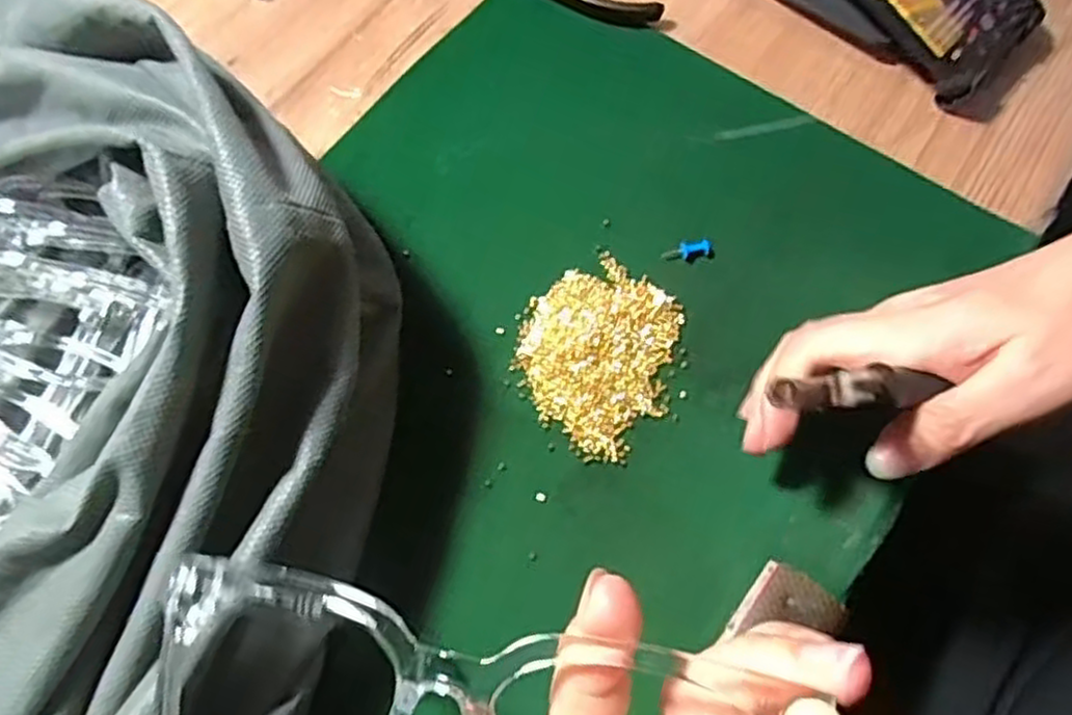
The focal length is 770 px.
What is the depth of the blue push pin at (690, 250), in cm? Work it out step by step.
Opposite edges: (661, 256), (714, 251)
Real span ≈ 2.5 cm
Span in pixels = sqrt((714 - 661)^2 + (256 - 251)^2) = 53 px
Depth = focal length * real span / span in pixels = 770 * 2.5 / 53 = 36.3 cm
